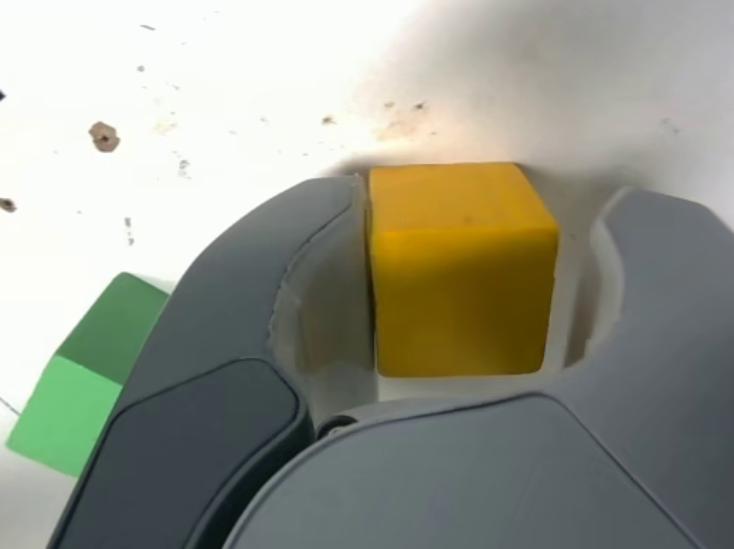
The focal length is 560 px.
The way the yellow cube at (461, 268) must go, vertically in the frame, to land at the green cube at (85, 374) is down.
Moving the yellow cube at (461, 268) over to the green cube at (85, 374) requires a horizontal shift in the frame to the left.
